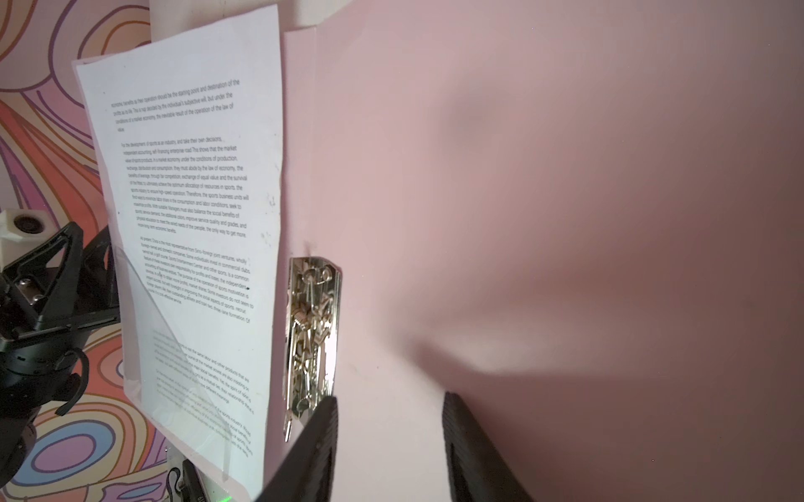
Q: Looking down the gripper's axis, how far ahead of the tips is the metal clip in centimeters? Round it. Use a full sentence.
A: The remaining forward travel before the fingers are even with the metal clip is 6 cm.
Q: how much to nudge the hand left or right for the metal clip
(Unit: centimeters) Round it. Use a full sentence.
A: Seen from the wrist camera, the metal clip is offset from the fingertips by 4 cm to the left.
